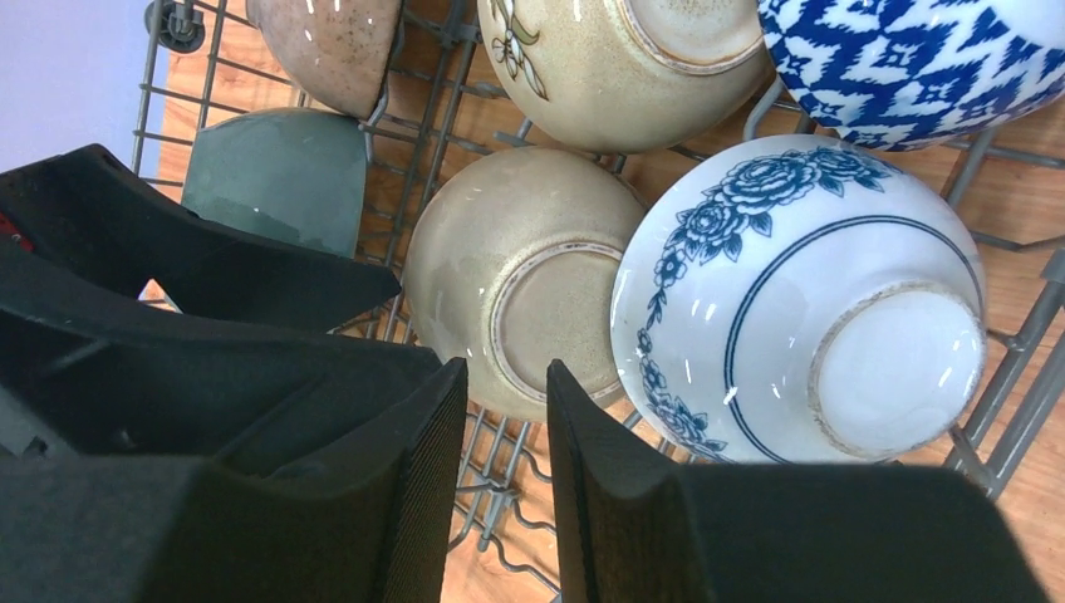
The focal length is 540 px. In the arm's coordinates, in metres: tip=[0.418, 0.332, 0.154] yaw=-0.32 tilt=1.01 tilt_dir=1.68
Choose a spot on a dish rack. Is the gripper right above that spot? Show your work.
Dish rack: pixel (486, 489)
Spot straight below the gripper: (584, 356)
Gap right in the picture ≈ -0.099 m
Gap up in the picture ≈ -0.086 m
Picture right, in the arm's axes = (cos(yaw), sin(yaw)) = (cos(-0.32), sin(-0.32)) = (0.949, -0.315)
Picture up, in the arm's axes = (-sin(yaw), cos(yaw)) = (0.315, 0.949)
Move = gap right × picture right + gap up × picture up = -0.099 × (0.949, -0.315) + (-0.086) × (0.315, 0.949) = (-0.121, -0.050) m
New position = tip + move = (0.418, 0.332) + (-0.121, -0.050) = (0.297, 0.282) m
Length of the move = √((-0.121)² + (-0.050)²) = 0.131 m
Lined up (within 0.02 m)? 0.131 ≥ 0.02, so no
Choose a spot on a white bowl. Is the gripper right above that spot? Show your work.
White bowl: pixel (796, 308)
Spot straight below the gripper: (584, 356)
Gap right in the picture ≈ 0.069 m
Gap up in the picture ≈ 0.018 m
Picture right, in the arm's axes = (cos(yaw), sin(yaw)) = (cos(-0.32), sin(-0.32)) = (0.949, -0.315)
Picture up, in the arm's axes = (-sin(yaw), cos(yaw)) = (0.315, 0.949)
Move = gap right × picture right + gap up × picture up = 0.069 × (0.949, -0.315) + 0.018 × (0.315, 0.949) = (0.071, -0.005) m
New position = tip + move = (0.418, 0.332) + (0.071, -0.005) = (0.489, 0.327) m
Length of the move = √(0.071² + (-0.005)²) = 0.071 m
Lined up (within 0.02 m)? 0.071 ≥ 0.02, so no
